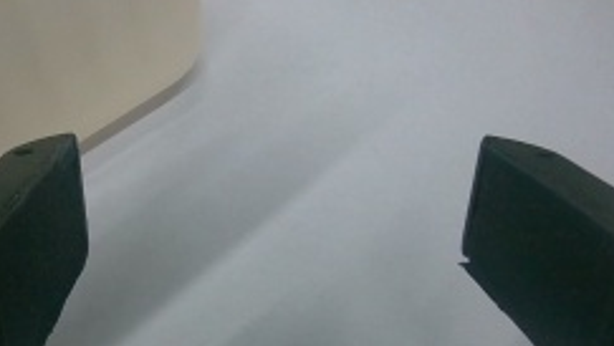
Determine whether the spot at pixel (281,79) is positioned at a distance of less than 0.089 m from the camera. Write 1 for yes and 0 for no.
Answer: 0
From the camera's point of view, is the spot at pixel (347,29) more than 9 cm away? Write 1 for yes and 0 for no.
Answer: 1
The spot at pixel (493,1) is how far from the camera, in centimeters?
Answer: 22 cm.
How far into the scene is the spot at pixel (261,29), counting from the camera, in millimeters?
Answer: 206 mm.
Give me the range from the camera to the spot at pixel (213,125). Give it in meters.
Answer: 0.17 m.
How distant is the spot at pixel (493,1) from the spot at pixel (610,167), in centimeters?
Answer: 8 cm.
